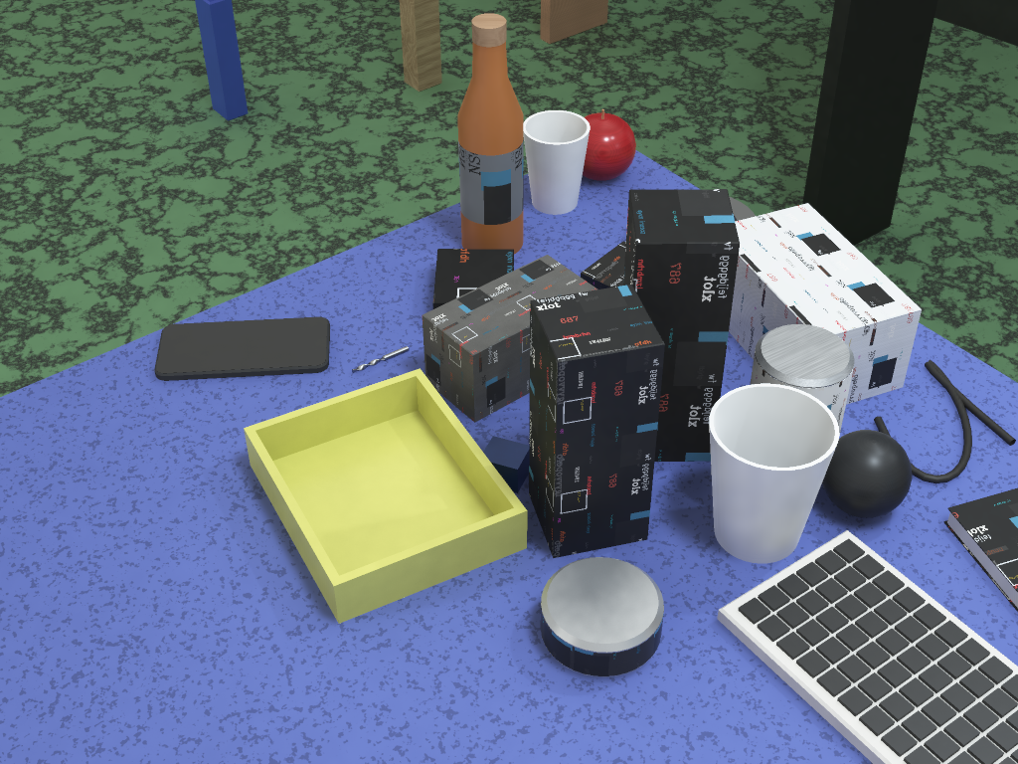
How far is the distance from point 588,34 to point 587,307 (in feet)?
8.72

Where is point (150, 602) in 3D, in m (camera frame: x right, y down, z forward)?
(-0.259, 0.159, 0.984)

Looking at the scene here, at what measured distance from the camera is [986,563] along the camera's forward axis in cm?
100.0

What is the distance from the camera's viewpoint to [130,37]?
3.45 m

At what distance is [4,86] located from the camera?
10.706 feet

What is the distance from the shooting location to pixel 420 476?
1.08 m

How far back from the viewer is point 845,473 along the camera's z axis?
1.01m

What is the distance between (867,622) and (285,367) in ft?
1.73

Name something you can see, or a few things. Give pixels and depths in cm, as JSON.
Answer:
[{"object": "cup", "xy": [763, 494], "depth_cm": 94.9}, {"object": "can", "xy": [601, 617], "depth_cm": 92.7}]

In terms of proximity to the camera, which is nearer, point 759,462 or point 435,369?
point 759,462

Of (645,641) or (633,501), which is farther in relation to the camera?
(633,501)

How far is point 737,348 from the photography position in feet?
3.94

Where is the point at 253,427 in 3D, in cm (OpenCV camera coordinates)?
(-20.1, 3.5, 106.6)

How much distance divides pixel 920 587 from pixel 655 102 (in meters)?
2.34

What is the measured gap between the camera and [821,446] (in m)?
0.98

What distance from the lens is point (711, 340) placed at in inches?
39.79

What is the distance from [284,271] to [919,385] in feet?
5.68

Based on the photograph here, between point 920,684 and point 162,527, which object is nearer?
point 920,684
